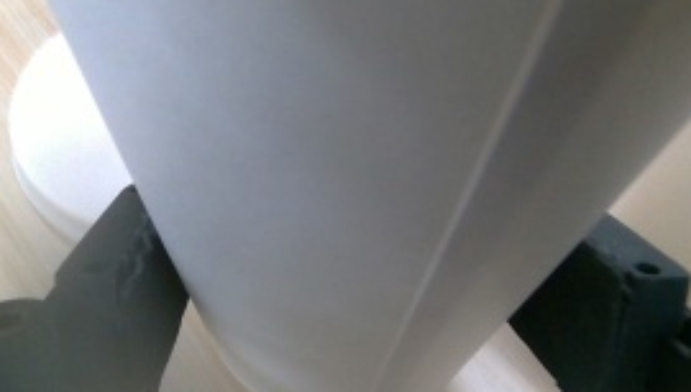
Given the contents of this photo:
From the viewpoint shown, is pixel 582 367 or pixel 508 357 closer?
pixel 582 367

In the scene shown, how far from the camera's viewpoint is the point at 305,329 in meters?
0.07

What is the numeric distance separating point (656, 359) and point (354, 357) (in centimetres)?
3.9

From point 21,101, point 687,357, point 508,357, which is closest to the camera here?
point 687,357

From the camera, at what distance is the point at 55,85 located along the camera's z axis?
0.539 feet

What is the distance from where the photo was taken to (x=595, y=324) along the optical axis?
79 millimetres

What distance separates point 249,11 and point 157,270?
0.05m

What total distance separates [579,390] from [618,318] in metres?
0.01

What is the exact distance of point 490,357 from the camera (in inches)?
5.46

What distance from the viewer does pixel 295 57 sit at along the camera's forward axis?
0.04 meters

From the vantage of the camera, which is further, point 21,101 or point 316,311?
point 21,101

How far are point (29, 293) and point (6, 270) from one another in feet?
0.04

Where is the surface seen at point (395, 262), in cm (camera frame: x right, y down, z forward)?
(0.5, 0.6, 5.4)

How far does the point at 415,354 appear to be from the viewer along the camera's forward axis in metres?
0.07

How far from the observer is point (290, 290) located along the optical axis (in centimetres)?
6.1

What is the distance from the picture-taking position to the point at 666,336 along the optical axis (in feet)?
0.25

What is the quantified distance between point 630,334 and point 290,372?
45mm

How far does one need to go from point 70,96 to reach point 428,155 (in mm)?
153

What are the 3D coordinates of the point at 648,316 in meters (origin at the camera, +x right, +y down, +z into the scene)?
(0.038, 0.015, 0.074)

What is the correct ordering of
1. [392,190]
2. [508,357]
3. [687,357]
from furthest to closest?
[508,357]
[687,357]
[392,190]

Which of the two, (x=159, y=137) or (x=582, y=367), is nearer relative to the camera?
(x=159, y=137)

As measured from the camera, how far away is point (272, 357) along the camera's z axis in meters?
0.08

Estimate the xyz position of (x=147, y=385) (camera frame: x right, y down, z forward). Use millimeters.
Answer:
(-29, 28, 79)
